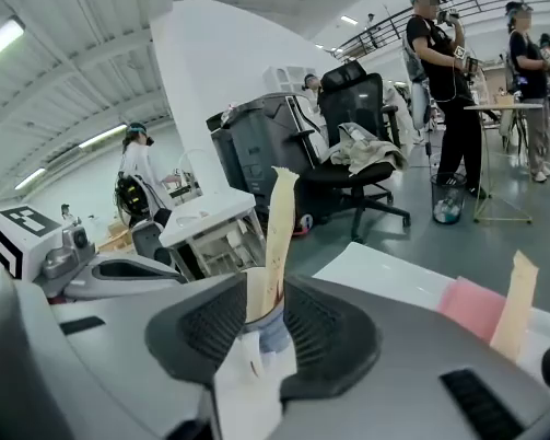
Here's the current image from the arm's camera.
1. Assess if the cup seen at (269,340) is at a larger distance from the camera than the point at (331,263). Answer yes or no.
no
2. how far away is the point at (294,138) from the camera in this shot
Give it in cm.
107.6
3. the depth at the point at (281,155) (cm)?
106.3
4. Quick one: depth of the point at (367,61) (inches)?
138.0
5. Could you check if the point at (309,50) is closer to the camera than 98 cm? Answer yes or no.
no
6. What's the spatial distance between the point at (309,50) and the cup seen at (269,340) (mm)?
4081
